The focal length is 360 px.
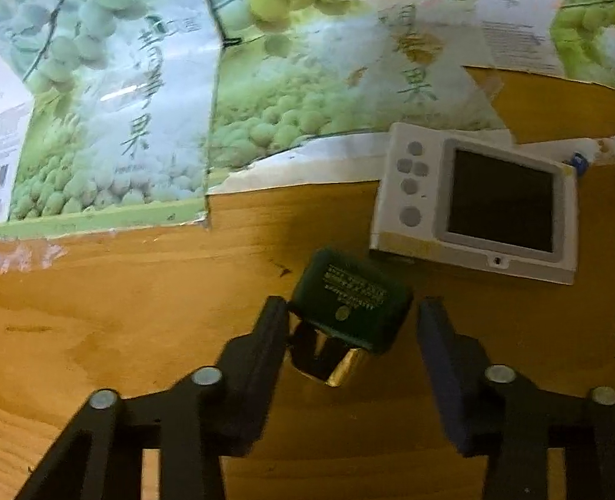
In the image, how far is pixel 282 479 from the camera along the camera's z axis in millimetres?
140

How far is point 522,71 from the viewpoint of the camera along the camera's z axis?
16.8 centimetres

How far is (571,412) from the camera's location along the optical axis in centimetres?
6.0

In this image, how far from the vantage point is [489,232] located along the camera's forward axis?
129 millimetres

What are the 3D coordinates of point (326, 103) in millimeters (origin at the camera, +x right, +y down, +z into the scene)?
(9, -74, 173)

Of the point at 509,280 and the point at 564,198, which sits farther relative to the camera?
the point at 509,280

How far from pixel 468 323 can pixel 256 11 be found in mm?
196

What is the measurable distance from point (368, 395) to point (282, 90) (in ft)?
0.506

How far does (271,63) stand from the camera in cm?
18.2

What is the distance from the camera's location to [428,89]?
17.0cm

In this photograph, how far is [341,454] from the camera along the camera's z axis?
0.461ft

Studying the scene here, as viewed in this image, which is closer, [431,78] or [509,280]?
[509,280]

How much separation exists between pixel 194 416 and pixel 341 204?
0.117m

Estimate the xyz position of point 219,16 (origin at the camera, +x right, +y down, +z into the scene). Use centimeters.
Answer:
(-5.4, -12.9, 16.9)

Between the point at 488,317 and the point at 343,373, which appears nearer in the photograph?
the point at 343,373

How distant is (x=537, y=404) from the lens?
62 millimetres

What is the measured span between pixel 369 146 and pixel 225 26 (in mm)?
114
